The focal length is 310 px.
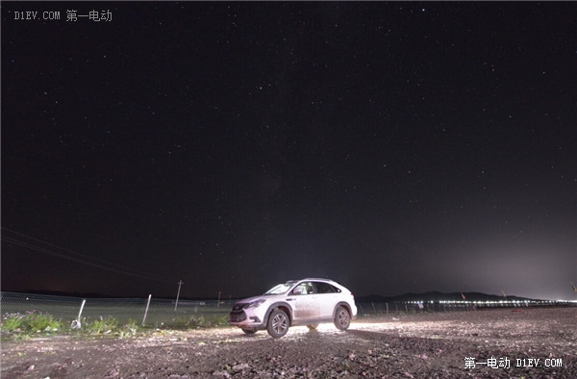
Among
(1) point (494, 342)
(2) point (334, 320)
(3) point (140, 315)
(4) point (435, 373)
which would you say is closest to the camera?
(4) point (435, 373)

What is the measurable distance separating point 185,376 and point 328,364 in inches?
92.2

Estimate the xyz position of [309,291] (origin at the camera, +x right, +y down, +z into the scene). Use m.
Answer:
(0.71, 3.51, 10.54)

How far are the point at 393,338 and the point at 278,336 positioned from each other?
131 inches

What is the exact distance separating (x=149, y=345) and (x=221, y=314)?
79.3 ft

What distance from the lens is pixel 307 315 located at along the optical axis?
10.0 m

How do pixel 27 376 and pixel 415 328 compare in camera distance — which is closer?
pixel 27 376

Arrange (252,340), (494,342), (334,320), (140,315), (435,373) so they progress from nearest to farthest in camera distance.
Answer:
(435,373) < (494,342) < (252,340) < (334,320) < (140,315)

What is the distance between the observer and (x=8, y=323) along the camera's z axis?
33.0 feet

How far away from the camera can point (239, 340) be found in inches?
352

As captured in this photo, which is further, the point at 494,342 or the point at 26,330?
the point at 26,330

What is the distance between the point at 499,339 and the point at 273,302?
20.2 ft

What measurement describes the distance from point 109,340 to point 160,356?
4.28 m

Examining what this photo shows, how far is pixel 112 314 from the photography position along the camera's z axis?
27750mm

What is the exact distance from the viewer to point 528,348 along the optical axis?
6.31 meters

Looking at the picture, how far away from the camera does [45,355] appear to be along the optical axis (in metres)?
6.49

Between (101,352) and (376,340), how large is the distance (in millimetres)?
6754

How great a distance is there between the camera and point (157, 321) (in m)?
17.4

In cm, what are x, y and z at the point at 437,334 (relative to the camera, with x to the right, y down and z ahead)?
(464, 452, 962)

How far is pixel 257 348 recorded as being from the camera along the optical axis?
709cm

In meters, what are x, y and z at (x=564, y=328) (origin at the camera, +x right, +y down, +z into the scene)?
(9.30, 4.69, 10.39)

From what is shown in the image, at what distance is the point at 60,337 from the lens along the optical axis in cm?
976

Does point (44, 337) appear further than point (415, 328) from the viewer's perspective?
No
